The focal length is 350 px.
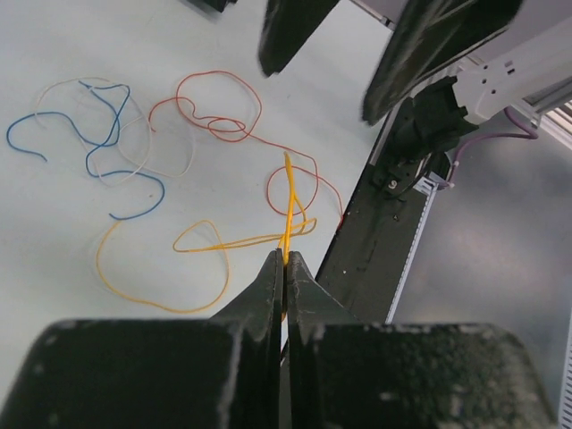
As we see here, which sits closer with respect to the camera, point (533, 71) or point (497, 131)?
point (533, 71)

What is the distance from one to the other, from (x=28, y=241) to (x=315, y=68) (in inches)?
19.25

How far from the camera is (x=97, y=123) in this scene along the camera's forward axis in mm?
457

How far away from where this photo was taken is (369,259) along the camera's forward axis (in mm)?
530

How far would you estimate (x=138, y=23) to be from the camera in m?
0.514

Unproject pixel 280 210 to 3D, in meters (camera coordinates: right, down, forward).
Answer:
(-0.013, -0.010, 0.507)

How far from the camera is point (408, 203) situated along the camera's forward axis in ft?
1.907

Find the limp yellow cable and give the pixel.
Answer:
(290, 200)

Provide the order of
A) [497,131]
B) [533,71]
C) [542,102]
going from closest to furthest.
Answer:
[533,71], [497,131], [542,102]

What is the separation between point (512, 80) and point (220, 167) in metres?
0.384

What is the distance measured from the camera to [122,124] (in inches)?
18.40

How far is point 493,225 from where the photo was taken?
632 millimetres

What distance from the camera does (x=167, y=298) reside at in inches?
16.84

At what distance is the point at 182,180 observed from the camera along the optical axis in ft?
1.550

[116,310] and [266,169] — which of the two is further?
[266,169]

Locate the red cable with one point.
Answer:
(214,97)

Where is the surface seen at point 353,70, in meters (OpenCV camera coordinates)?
(0.116, -0.264, 0.624)

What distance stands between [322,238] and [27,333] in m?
0.374

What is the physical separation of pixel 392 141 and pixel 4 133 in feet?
1.792
